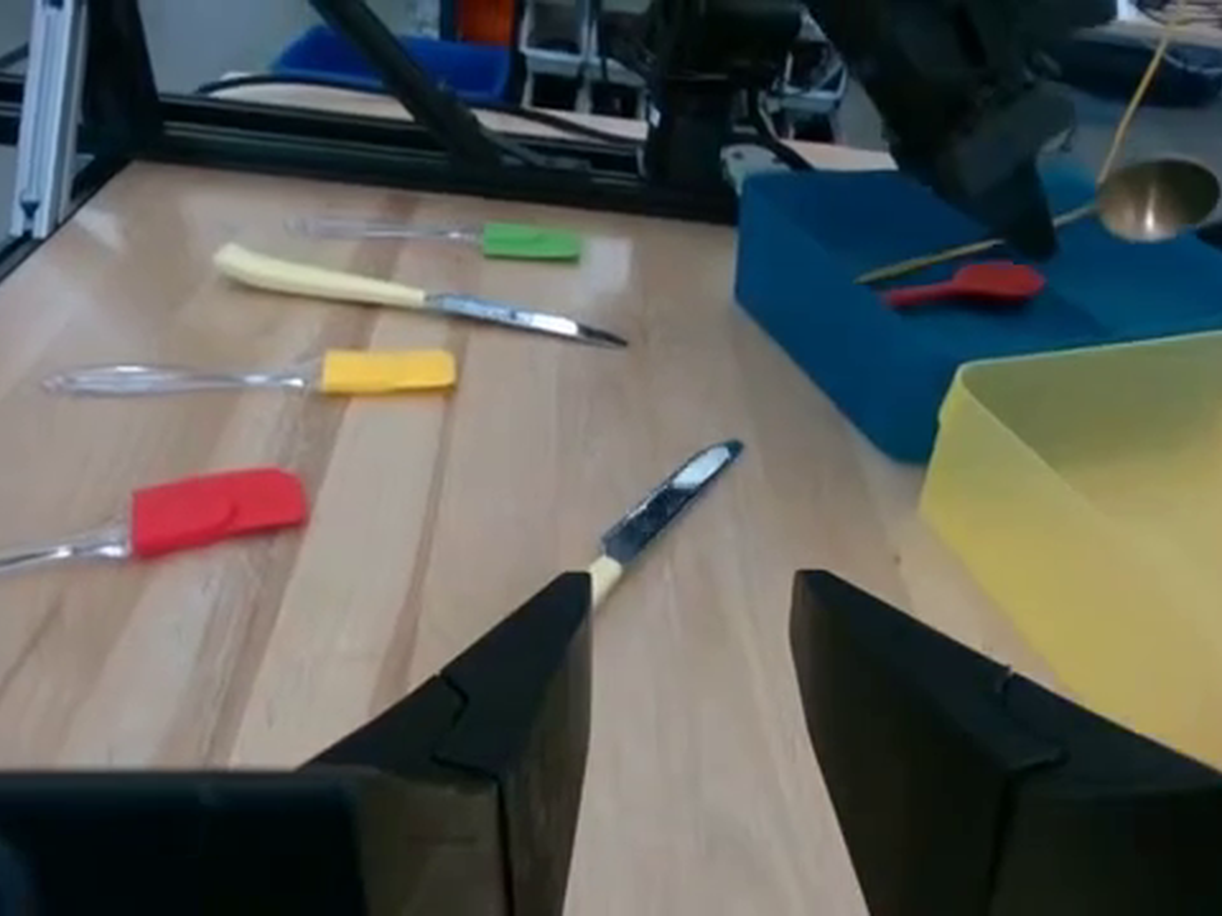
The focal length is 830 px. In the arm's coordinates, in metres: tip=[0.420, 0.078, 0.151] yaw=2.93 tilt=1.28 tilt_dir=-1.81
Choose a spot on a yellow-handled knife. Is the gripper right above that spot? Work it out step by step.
Yellow-handled knife: at (663, 499)
Going straight down, the gripper lands: below the picture
Error right in the picture ≈ 0.024 m
Error up in the picture ≈ 0.188 m
Picture right, in the arm's axes = (cos(yaw), sin(yaw)) = (cos(2.93), sin(2.93)) = (-0.978, 0.210)
Picture up, in the arm's axes = (-sin(yaw), cos(yaw)) = (-0.210, -0.978)
Move = error right × picture right + error up × picture up = 0.024 × (-0.978, 0.210) + 0.188 × (-0.210, -0.978) = (-0.063, -0.179) m
New position = tip + move = (0.420, 0.078) + (-0.063, -0.179) = (0.357, -0.101) m
Distance to move = √((-0.063)² + (-0.179)²) = 0.190 m
Lined up (within 0.02 m)? 0.190 ≥ 0.02, so no
